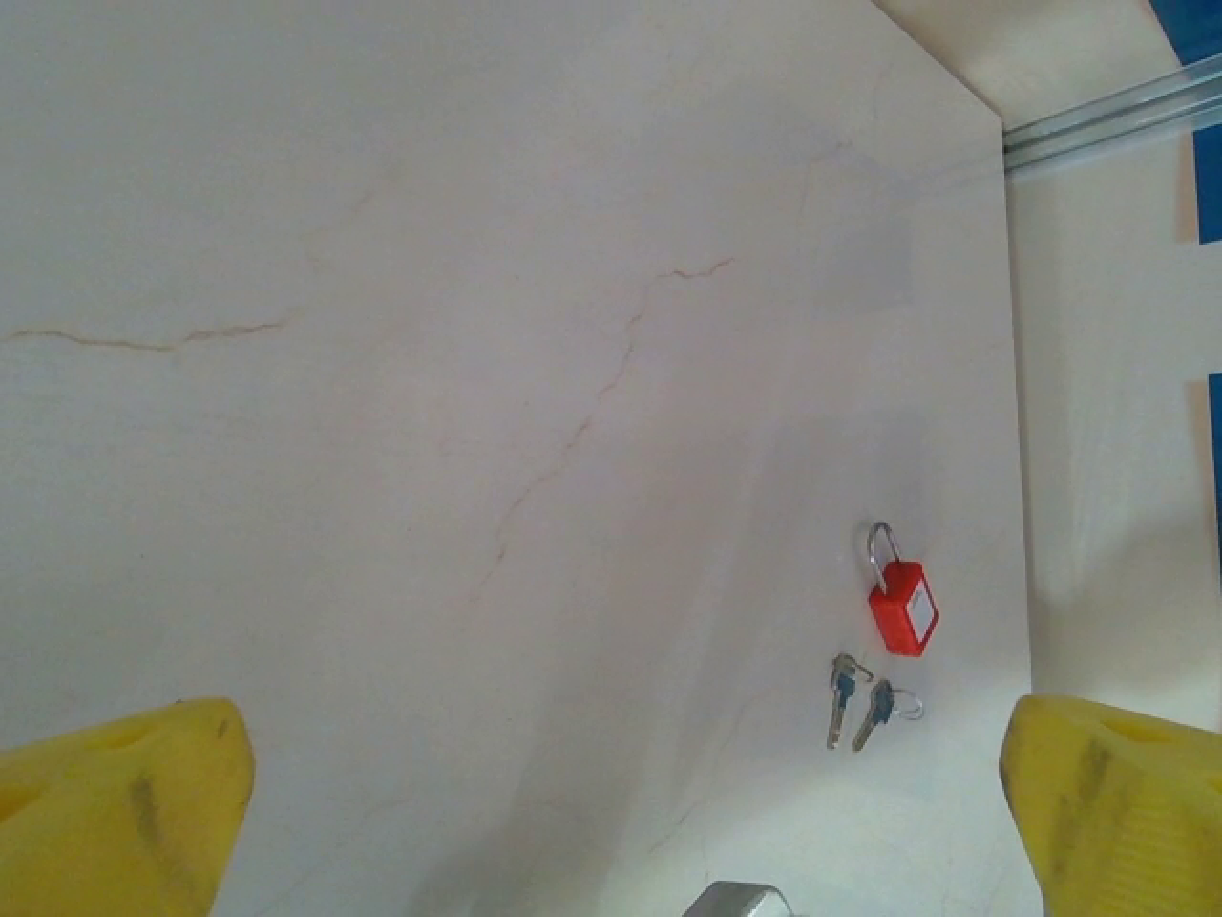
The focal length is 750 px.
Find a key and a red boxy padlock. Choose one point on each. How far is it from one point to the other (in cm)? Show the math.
Key: at (884, 692), depth: about 46.0 cm
Red boxy padlock: at (902, 600), depth: about 44.5 cm
Offset in the image plane: about 6.0 cm
Depth offset = 46.0 - 44.5 = 1.5 cm
Total distance = sqrt(offset in the image plane^2 + depth offset^2) = sqrt(6.0^2 + 1.5^2) = 6.2 cm
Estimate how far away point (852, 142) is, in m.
0.473
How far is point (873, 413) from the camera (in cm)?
47.2
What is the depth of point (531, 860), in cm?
27.4
